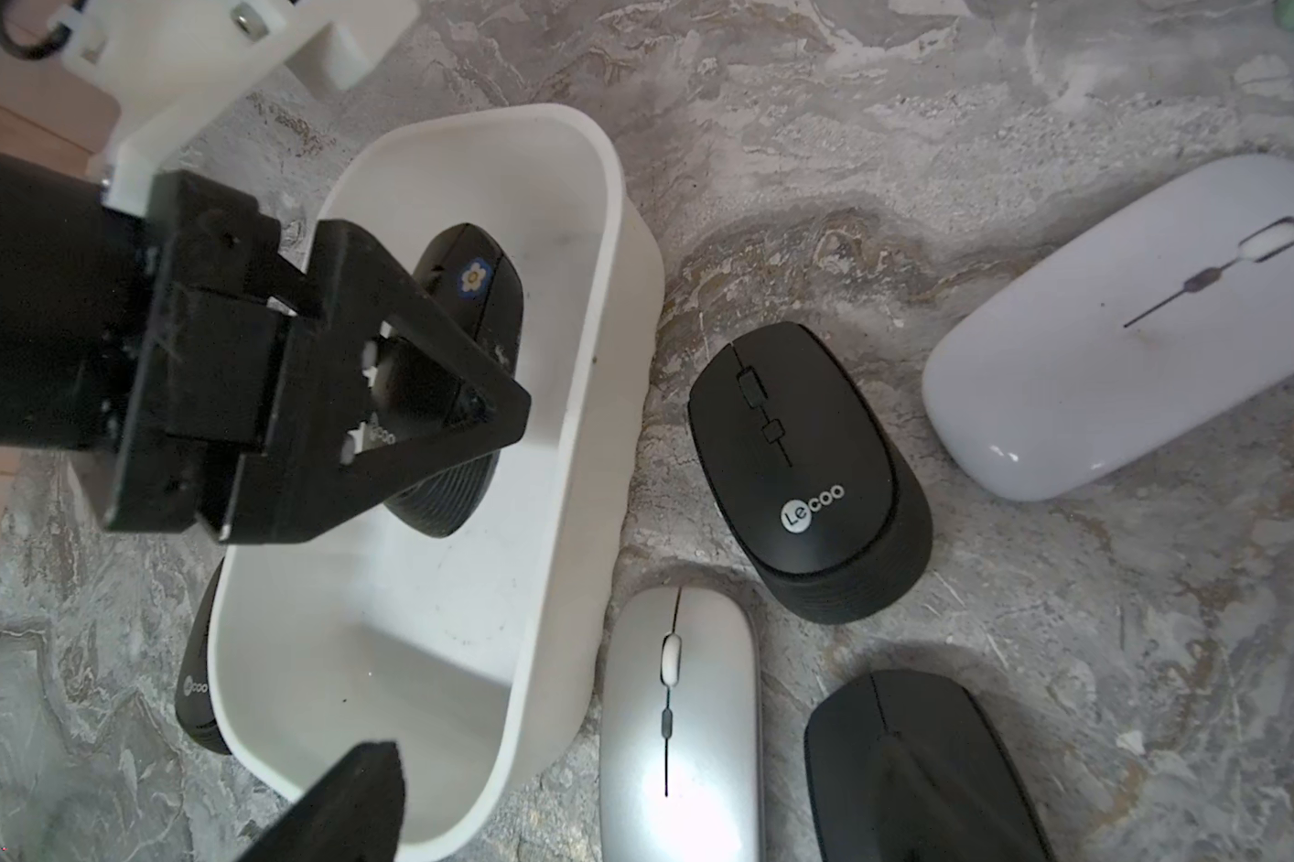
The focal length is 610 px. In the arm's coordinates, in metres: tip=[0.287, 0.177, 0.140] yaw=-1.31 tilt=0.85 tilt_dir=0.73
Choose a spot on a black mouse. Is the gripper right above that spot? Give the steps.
Black mouse: pixel (814, 482)
Where the gripper would land: (821, 684)
Error right in the image ≈ 0.008 m
Error up in the image ≈ 0.059 m
Image right, in the arm's axes = (cos(yaw), sin(yaw)) = (cos(-1.31), sin(-1.31)) = (0.258, -0.966)
Image up, in the arm's axes = (-sin(yaw), cos(yaw)) = (0.966, 0.258)
Move = error right × image right + error up × image up = 0.008 × (0.258, -0.966) + 0.059 × (0.966, 0.258) = (0.059, 0.007) m
Target = tip + move = (0.287, 0.177) + (0.059, 0.007) = (0.346, 0.184) m
Length of the move = √(0.059² + 0.007²) = 0.059 m
Lined up (within 0.02 m)? 0.059 ≥ 0.02, so no
